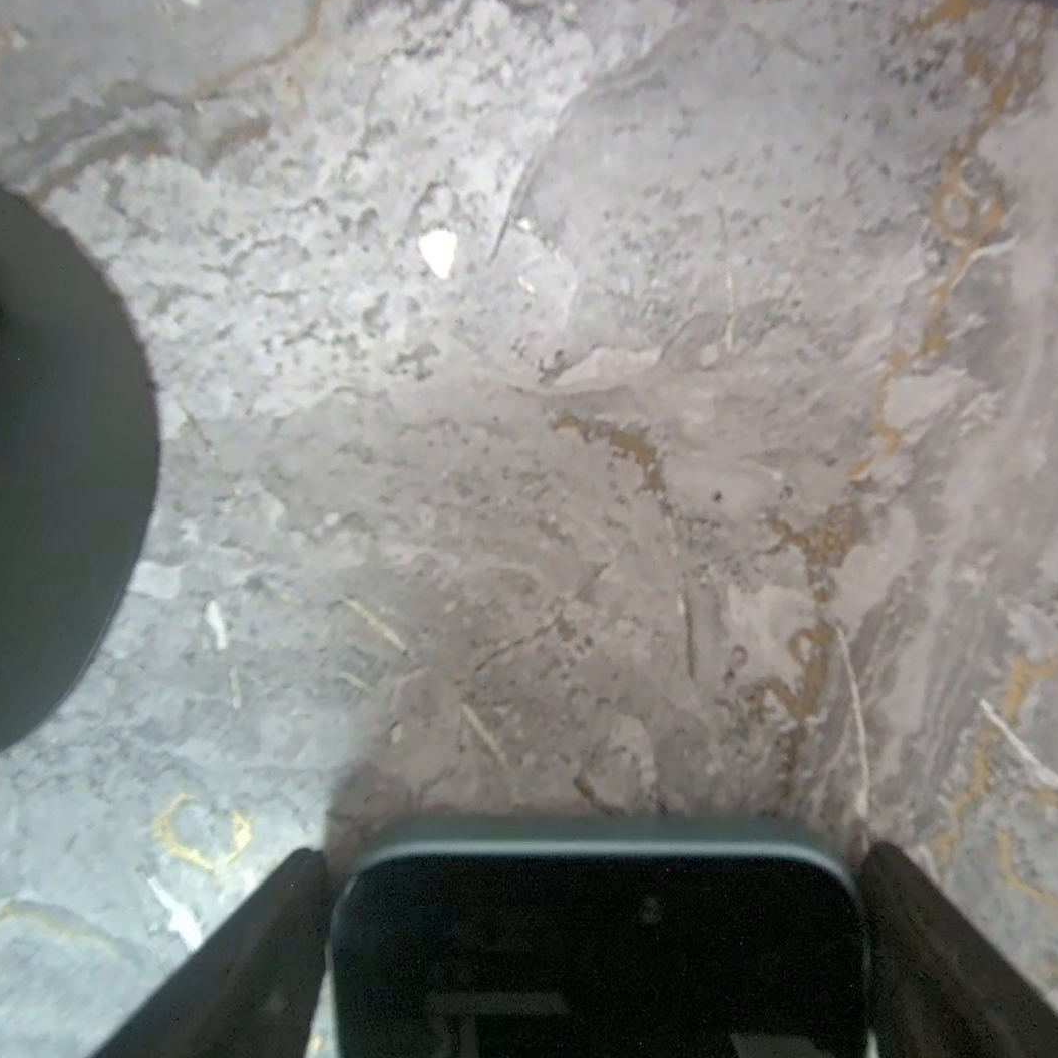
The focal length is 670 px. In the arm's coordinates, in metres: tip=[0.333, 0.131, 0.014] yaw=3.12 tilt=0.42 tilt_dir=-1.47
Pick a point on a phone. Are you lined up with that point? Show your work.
Phone: pixel (602, 962)
Spot straight below the gripper: (580, 884)
Gap right in the image: about 0.003 m
Gap up in the image: about -0.005 m
Image right, in the arm's axes = (cos(yaw), sin(yaw)) = (cos(3.12), sin(3.12)) = (-1.000, 0.022)
Image up, in the arm's axes = (-sin(yaw), cos(yaw)) = (-0.022, -1.000)
Move = gap right * image right + gap up * image up = 0.003 * (-1.000, 0.022) + (-0.005) * (-0.022, -1.000) = (-0.003, 0.005) m
Target = tip + move = (0.333, 0.131) + (-0.003, 0.005) = (0.330, 0.136) m
Length of the move = sqrt((-0.003)^2 + 0.005^2) = 0.006 m
Lined up (within 0.02 m)? 0.006 < 0.02, so yes
